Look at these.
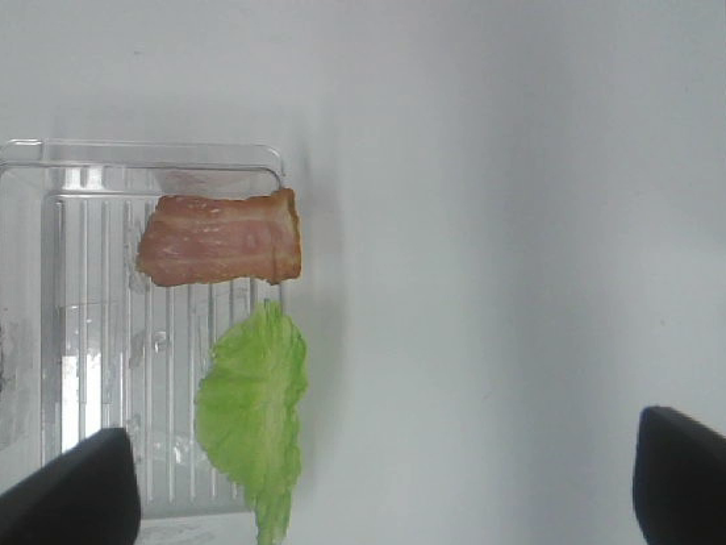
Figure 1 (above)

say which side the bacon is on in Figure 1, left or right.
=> left
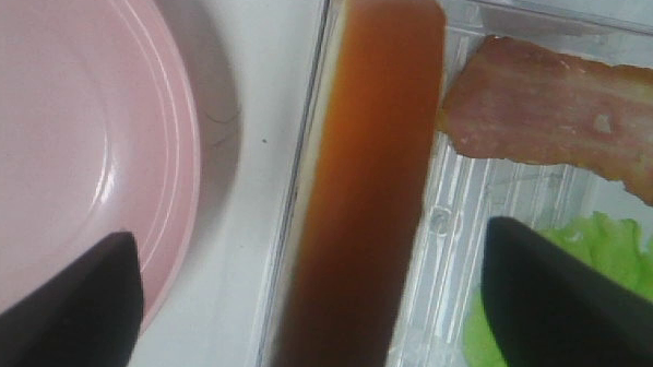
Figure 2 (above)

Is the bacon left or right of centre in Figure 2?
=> right
